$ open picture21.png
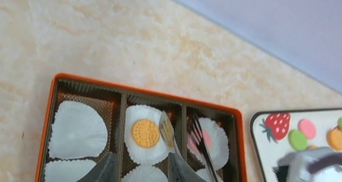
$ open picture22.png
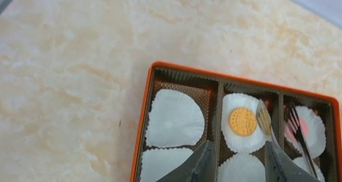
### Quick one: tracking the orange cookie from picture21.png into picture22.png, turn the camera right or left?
Right

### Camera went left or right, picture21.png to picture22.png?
Left

